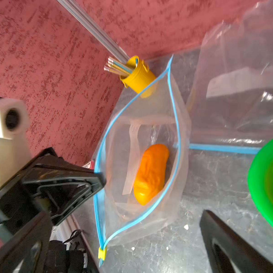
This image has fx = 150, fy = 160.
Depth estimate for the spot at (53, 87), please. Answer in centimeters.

62.0 centimeters

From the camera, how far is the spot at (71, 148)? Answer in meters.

0.711 meters

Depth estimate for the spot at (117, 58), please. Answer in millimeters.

775 millimeters

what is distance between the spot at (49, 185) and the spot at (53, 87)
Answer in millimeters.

588 millimeters

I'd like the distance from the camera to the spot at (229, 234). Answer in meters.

0.079 meters

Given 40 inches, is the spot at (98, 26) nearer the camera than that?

yep

